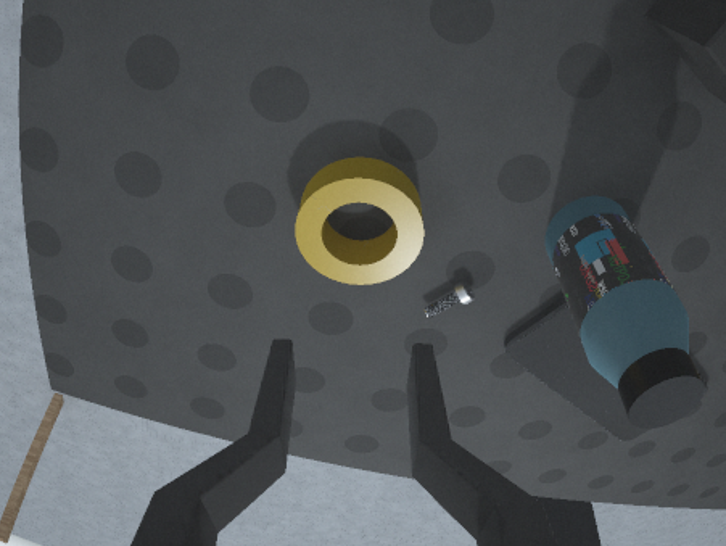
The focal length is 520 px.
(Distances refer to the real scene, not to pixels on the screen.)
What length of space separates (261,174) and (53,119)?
0.10 meters

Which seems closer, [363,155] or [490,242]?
[363,155]

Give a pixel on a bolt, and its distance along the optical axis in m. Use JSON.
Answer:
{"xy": [453, 297], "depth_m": 0.252}

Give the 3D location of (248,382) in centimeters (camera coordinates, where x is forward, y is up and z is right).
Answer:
(30.9, -6.7, -7.1)

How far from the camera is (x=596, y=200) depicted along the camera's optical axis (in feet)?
0.71

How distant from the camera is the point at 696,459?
0.37 meters

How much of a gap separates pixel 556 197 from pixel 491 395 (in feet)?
0.47

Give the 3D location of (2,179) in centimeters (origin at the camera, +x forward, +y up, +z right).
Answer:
(123.1, 28.6, -104.5)

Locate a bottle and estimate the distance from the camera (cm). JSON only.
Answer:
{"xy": [625, 311], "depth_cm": 16.7}

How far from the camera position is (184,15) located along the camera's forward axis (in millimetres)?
175

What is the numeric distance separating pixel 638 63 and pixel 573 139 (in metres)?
0.04

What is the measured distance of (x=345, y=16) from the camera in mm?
177

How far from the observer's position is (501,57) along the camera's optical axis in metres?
0.18

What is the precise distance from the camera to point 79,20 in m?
0.17

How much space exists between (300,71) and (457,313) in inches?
5.77

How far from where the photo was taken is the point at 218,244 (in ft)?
0.80

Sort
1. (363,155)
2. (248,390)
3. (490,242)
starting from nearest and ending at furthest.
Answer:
(363,155) → (490,242) → (248,390)

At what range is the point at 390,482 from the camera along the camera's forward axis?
2.16 m
